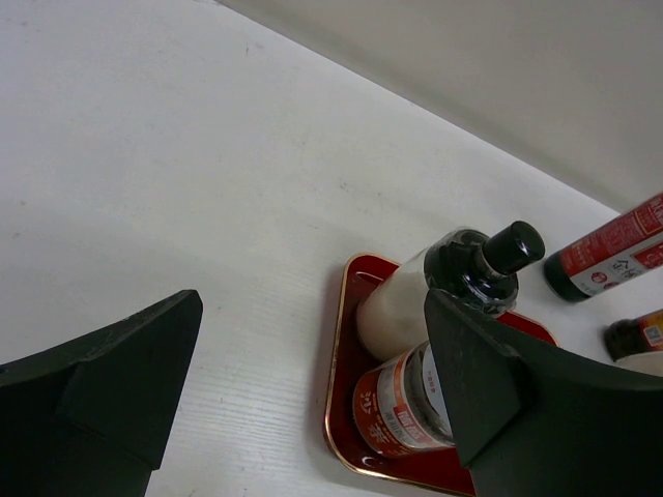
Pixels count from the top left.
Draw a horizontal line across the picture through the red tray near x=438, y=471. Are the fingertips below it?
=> No.
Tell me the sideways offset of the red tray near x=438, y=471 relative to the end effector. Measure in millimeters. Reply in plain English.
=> Roughly 87 millimetres to the right for the red tray near x=438, y=471.
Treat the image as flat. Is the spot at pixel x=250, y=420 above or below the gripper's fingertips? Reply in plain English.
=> The spot at pixel x=250, y=420 appears below the gripper's fingertips in the image.
